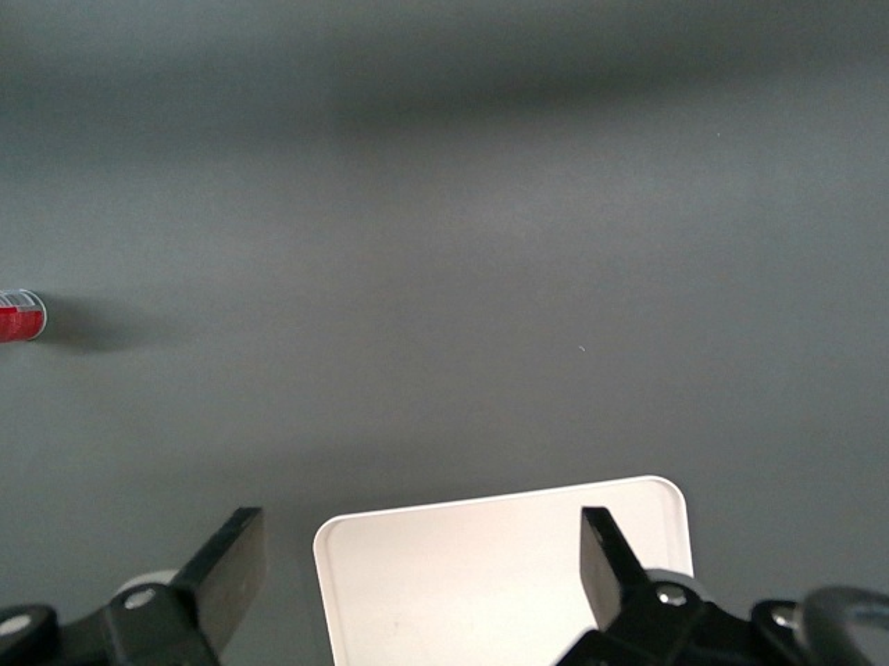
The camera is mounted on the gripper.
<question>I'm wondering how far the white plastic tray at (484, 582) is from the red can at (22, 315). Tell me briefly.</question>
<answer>Straight line: 52.8 centimetres.</answer>
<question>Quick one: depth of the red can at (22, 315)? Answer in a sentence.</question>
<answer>Its depth is about 51.7 centimetres.</answer>
